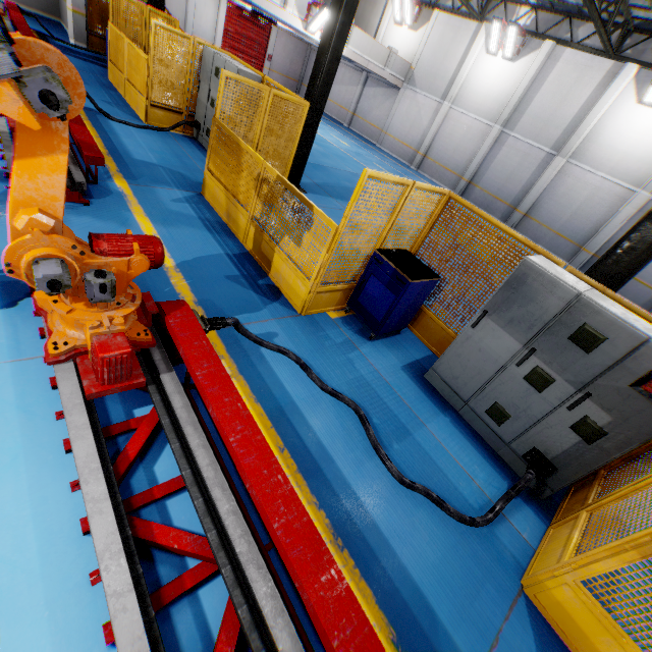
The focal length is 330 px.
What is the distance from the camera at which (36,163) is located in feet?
7.13

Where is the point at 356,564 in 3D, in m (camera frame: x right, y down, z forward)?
(0.25, 2.00, 2.73)

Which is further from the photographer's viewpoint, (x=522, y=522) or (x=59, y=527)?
(x=522, y=522)

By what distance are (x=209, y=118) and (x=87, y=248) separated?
790 centimetres

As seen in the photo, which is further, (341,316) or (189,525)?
(341,316)

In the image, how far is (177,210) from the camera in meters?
6.03

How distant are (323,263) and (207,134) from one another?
6987 mm

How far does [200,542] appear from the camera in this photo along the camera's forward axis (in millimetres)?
2299

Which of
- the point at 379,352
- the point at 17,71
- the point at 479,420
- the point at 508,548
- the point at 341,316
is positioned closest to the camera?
the point at 17,71

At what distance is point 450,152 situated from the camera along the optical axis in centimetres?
2084

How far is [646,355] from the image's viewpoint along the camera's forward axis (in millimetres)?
3146

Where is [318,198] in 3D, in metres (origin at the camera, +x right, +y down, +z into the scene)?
(-0.23, -3.82, 9.75)

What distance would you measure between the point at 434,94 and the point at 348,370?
77.7ft

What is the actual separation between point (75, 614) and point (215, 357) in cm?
185

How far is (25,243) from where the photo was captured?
7.43ft

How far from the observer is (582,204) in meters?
16.5

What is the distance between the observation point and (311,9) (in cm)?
1647

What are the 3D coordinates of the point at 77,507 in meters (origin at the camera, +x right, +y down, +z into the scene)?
(-1.77, 1.30, 2.32)

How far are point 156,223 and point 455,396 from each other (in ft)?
18.0

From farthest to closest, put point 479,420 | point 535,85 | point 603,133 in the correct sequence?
1. point 535,85
2. point 603,133
3. point 479,420

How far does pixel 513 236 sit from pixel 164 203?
232 inches

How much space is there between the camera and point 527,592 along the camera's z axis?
3.08 m

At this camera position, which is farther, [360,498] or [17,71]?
[360,498]
